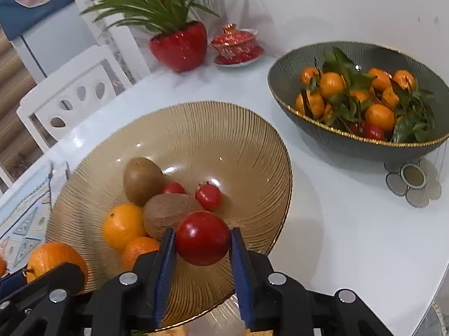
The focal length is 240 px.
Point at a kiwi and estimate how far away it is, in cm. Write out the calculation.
Position in the image: (166, 210)
Endpoints: (144, 227), (189, 195)
Size in the image = √((189 − 144)² + (227 − 195)²) = 55 px
Actual size ≈ 5.6 cm
Depth = focal length × actual size / size in the image = 240 × 5.6 / 55 = 24.4 cm
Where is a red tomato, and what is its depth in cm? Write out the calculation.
Position in the image: (201, 235)
Endpoints: (180, 223), (225, 254)
Size in the image = √((225 − 180)² + (254 − 223)²) = 55 px
Actual size ≈ 2.8 cm
Depth = focal length × actual size / size in the image = 240 × 2.8 / 55 = 12.2 cm
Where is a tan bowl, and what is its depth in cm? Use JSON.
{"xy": [199, 141], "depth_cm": 30.3}
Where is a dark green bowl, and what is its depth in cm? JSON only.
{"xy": [284, 82], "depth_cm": 30.1}
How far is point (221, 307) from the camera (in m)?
0.191
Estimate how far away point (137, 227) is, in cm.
23.8
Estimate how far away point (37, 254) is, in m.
0.110
